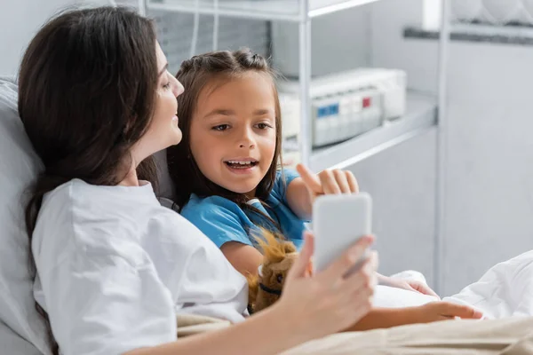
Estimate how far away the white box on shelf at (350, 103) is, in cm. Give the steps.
Edge pixels: (281, 116), (405, 97)
Real size ≈ 22.6 cm
Size in pixels = √((405 - 281)² + (116 - 97)²) = 125 px
Focal length ≈ 1200 px
Distance from the camera = focal length · real size / size in pixels = 1200 · 22.6 / 125 = 217.0 cm
